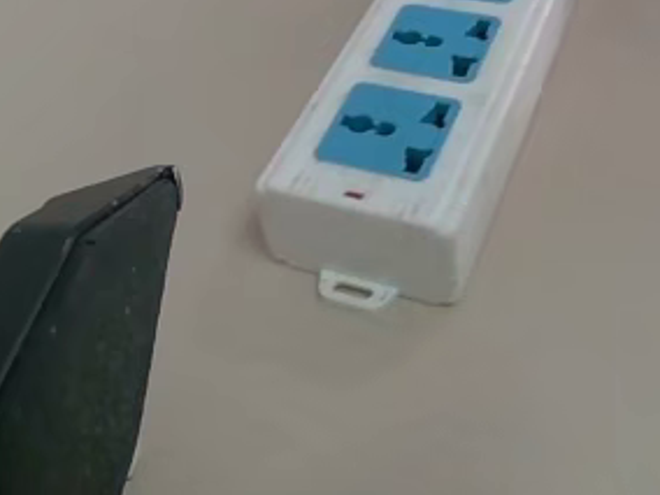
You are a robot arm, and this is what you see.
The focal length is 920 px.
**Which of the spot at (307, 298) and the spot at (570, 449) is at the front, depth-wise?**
The spot at (570, 449)

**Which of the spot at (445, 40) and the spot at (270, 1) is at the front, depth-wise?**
The spot at (445, 40)

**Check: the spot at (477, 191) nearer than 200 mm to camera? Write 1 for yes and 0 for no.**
0

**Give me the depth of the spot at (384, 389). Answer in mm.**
238 mm

